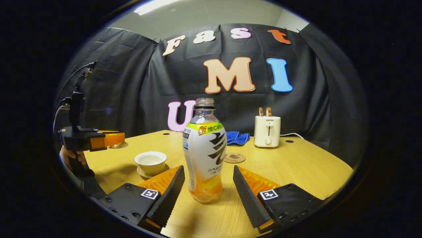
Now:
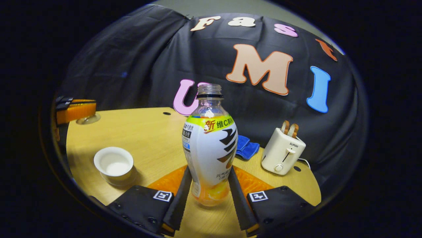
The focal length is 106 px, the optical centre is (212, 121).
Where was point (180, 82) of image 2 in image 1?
[168, 106]
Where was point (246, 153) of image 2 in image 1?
[240, 141]
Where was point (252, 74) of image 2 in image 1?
[224, 83]
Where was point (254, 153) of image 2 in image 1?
[246, 140]
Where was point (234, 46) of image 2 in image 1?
[204, 63]
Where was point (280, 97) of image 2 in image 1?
[250, 93]
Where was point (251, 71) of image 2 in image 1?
[222, 80]
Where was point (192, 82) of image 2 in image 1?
[178, 103]
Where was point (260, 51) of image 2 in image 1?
[224, 62]
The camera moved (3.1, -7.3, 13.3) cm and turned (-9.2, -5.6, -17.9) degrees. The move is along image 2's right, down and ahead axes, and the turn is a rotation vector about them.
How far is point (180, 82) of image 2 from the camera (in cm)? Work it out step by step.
Same point in image 1: (168, 106)
Lens distortion: too large to triangulate
Depth by eye ≈ 73.1 cm
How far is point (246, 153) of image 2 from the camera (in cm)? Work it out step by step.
Same point in image 1: (240, 141)
Lens distortion: too large to triangulate
Depth by eye ≈ 44.5 cm
